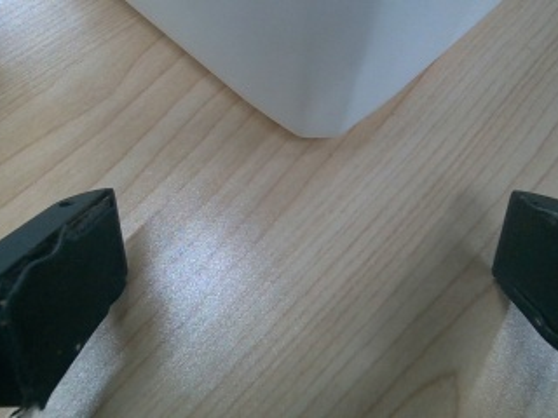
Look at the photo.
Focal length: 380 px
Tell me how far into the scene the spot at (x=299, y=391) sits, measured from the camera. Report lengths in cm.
8.8cm
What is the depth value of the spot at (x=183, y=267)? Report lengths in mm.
99mm
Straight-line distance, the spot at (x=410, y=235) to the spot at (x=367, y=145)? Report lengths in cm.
3.0cm
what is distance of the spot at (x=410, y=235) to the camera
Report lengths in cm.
10.3cm
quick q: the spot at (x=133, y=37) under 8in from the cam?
Yes
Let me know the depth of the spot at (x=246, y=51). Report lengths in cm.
8.4cm
